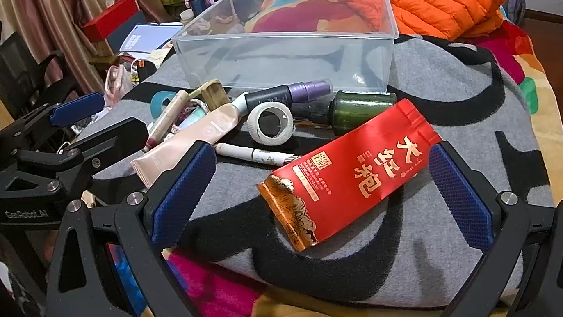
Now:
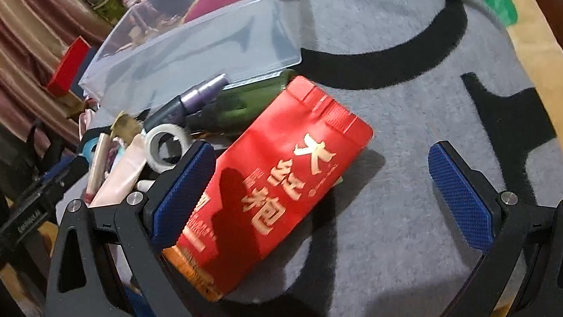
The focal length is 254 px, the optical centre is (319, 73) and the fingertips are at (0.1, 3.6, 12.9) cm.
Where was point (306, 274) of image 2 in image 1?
[378, 238]
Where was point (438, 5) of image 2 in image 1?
[487, 81]
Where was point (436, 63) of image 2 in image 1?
[480, 120]
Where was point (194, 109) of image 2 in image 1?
[299, 100]
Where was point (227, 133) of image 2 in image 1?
[329, 125]
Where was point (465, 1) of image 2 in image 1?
[506, 83]
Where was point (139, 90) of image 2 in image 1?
[219, 69]
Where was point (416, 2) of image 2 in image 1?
[474, 75]
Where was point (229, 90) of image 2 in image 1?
[338, 95]
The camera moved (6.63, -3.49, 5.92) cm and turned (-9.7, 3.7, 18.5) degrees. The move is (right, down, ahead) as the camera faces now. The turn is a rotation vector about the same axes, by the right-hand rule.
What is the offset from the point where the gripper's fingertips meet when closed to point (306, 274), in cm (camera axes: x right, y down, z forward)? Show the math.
In image 1: (378, 238)
Lens distortion: too large to triangulate
Depth by eye ≈ 10.2 cm
Right of the camera ≈ -0.7 cm
Down from the camera ≈ 10.5 cm
Offset = (right, down, depth) - fingertips = (-0.7, 10.5, 10.2) - (0.1, 3.6, 12.9) = (-0.8, 6.9, -2.7) cm
If I closed now, would that point be between the fingertips? no
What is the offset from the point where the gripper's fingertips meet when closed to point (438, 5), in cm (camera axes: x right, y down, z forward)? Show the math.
In image 1: (487, 81)
Lens distortion: too large to triangulate
Depth by eye ≈ 20.5 cm
Right of the camera ≈ 10.7 cm
Down from the camera ≈ -6.1 cm
Offset = (right, down, depth) - fingertips = (10.7, -6.1, 20.5) - (0.1, 3.6, 12.9) = (10.6, -9.7, 7.6) cm
If I closed now, would that point be between the fingertips? no
